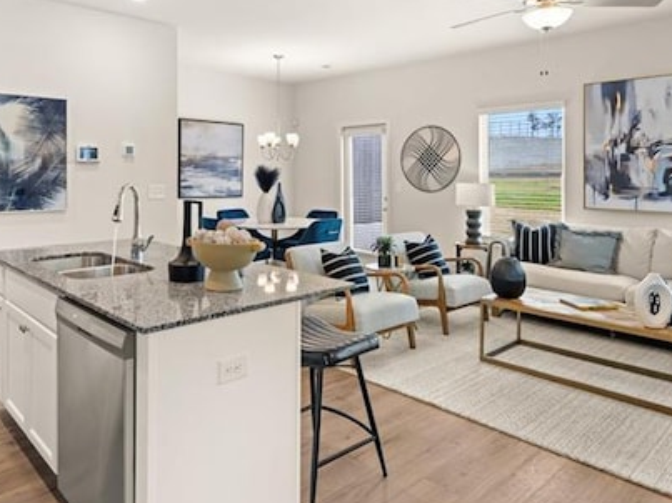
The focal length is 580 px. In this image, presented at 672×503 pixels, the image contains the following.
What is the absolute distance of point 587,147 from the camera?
6014 millimetres

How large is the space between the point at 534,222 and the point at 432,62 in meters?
2.30

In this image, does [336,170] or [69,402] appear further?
[336,170]

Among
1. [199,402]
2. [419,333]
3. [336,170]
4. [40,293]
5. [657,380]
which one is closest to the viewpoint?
[199,402]

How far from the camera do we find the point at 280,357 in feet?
6.63

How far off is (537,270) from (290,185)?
4291 mm

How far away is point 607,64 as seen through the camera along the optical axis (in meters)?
5.88

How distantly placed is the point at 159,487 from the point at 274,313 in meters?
0.66

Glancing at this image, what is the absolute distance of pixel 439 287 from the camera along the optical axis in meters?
5.14

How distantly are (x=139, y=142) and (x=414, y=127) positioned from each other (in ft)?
12.0

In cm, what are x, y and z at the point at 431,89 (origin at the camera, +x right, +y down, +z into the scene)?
(110, -194, 720)

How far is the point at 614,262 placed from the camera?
5.48 m

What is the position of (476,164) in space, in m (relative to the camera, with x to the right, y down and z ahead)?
(1.56, -0.99, 6.88)

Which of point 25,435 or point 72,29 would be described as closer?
point 25,435

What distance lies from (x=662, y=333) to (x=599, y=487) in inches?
51.0

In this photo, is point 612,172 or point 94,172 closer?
point 94,172

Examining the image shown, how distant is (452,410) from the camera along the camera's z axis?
135 inches

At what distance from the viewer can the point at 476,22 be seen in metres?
5.35

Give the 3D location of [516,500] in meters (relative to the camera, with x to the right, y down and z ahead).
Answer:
(0.75, 1.05, 2.53)

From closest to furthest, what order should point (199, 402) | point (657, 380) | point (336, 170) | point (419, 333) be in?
1. point (199, 402)
2. point (657, 380)
3. point (419, 333)
4. point (336, 170)

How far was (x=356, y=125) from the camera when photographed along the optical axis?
8.00 m

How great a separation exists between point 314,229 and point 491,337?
8.14 feet

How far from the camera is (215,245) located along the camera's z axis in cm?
200
